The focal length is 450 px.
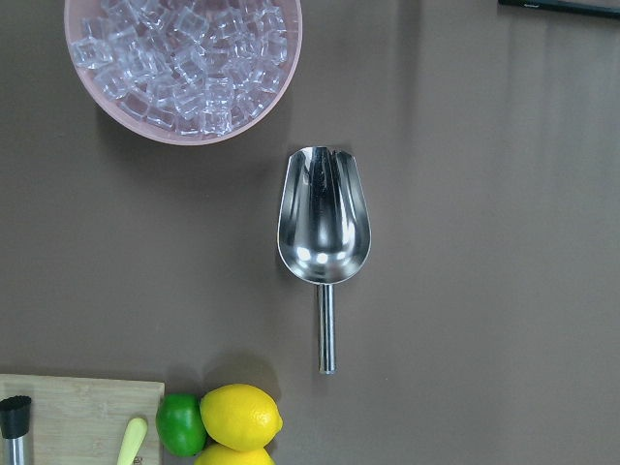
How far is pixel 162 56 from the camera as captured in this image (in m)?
0.411

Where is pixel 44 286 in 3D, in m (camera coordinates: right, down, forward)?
(-0.295, 0.061, 0.494)

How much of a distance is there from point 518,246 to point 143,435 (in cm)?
47.4

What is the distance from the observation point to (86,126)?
474 mm

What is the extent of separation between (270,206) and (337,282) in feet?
0.368

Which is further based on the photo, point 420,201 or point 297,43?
point 420,201

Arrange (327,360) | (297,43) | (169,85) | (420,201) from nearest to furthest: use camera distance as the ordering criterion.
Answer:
(297,43)
(169,85)
(327,360)
(420,201)

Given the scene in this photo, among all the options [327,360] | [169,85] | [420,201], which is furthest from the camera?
[420,201]

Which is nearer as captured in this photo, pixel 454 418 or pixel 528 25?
pixel 528 25

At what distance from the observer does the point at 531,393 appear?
21.24 inches

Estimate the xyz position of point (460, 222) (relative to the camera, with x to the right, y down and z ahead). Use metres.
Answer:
(0.169, -0.010, 0.508)

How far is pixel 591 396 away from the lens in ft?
1.784

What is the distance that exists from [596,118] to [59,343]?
65.3 cm

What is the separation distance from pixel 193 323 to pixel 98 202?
167 mm

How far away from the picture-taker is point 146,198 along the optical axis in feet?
1.597

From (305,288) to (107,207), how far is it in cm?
23.4

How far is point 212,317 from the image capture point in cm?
50.8

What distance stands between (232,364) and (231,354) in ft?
0.043

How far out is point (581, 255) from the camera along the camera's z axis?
0.520m

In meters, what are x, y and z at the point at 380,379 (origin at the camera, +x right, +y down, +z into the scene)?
(0.081, 0.175, 0.528)

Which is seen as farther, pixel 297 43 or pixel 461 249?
pixel 461 249

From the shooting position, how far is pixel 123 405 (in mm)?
501

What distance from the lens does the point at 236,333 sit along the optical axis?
512mm
